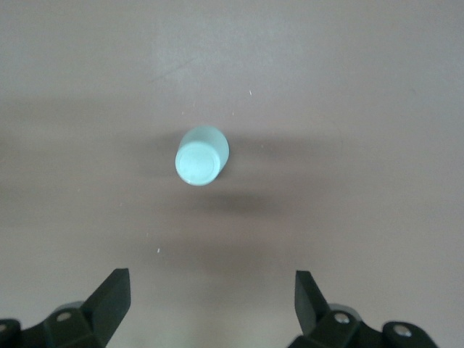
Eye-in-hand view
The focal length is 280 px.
Quick one: lateral offset from the jaws to the light blue cup?
A: right 2.6 cm B: left 2.6 cm
B
How far does the camera sit from the light blue cup?
A: 34.4 cm B: 3.8 cm C: 16.6 cm D: 8.0 cm
A
